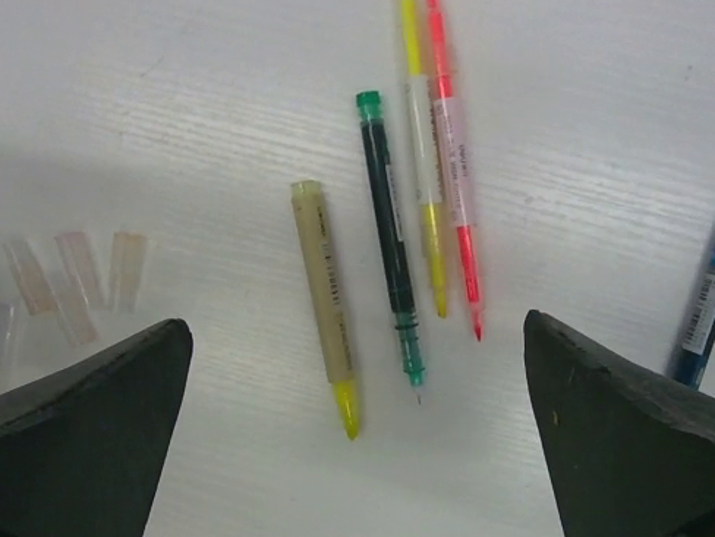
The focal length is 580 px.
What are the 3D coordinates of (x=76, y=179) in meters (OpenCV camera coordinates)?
(-0.116, -0.037, 0.242)

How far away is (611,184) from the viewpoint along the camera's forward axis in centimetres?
21.3

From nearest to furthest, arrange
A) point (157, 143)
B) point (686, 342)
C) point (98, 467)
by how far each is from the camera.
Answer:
point (98, 467) < point (686, 342) < point (157, 143)

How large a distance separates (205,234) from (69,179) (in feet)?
0.206

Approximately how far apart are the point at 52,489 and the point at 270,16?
0.188m

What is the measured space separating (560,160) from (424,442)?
0.123 meters

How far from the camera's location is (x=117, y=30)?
23.2cm

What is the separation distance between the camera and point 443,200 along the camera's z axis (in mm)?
222

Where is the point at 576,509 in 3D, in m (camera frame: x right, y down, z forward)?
(0.042, 0.047, 0.111)

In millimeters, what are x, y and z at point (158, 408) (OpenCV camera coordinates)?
(-44, 31, 129)

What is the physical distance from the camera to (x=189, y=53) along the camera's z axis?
0.229 m

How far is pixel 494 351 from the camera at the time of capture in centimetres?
22.6

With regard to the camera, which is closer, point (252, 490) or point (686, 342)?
point (686, 342)

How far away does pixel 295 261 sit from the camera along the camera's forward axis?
0.764ft

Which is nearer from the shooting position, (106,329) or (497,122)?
(497,122)

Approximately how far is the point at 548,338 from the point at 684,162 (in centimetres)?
12.6

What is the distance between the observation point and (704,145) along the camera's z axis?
207mm

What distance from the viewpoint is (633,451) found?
0.085 metres

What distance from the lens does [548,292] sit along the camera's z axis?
0.221 m

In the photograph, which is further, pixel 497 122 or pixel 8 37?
pixel 8 37

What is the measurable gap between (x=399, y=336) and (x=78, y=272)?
0.137 m

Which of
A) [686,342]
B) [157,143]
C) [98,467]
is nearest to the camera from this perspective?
[98,467]

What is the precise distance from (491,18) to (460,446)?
6.54 inches
